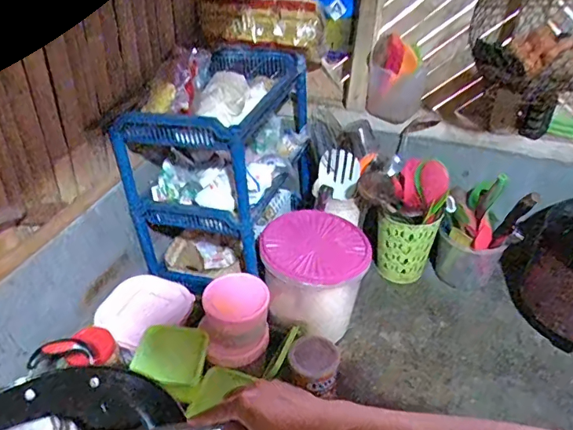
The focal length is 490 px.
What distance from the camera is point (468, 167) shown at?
3.567 ft

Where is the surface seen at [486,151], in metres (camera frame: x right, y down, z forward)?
(0.422, -0.135, 1.035)

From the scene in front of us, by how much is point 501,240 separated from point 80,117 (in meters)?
0.842

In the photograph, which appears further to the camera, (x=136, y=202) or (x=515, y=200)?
(x=515, y=200)

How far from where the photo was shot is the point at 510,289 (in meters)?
1.043

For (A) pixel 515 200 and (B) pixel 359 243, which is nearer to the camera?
(B) pixel 359 243

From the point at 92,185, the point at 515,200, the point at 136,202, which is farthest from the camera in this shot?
the point at 515,200

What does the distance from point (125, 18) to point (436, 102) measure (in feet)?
2.550

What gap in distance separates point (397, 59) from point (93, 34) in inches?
23.03

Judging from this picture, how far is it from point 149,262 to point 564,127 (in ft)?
3.056

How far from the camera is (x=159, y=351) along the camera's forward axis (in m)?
0.780

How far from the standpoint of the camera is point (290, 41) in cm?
103.8

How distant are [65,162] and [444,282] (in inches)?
32.05

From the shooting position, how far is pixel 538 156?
101.8 cm

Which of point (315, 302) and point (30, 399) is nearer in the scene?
point (30, 399)

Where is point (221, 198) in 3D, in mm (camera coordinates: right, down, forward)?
(-122, -30, 921)

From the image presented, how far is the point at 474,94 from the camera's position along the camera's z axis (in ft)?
3.381

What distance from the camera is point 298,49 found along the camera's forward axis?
1.038 m

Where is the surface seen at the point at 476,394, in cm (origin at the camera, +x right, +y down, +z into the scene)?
(34.4, 32.6, 89.1)

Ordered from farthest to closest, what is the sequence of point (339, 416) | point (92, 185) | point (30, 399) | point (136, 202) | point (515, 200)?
1. point (515, 200)
2. point (136, 202)
3. point (92, 185)
4. point (30, 399)
5. point (339, 416)

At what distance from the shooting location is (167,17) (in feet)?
3.212

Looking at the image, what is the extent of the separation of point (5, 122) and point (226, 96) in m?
0.330

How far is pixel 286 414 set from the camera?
45.0 cm
